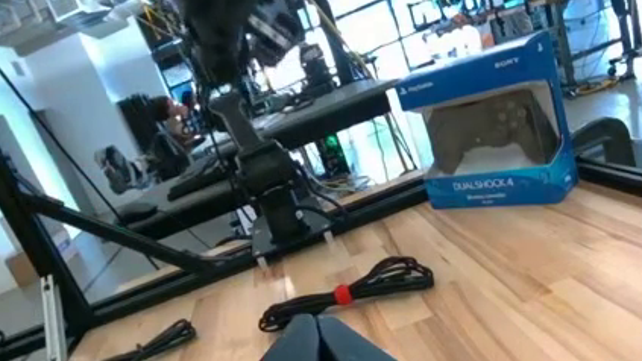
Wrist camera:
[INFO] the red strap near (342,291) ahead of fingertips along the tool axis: 39 cm
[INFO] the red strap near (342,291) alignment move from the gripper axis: right by 7 cm, down by 17 cm
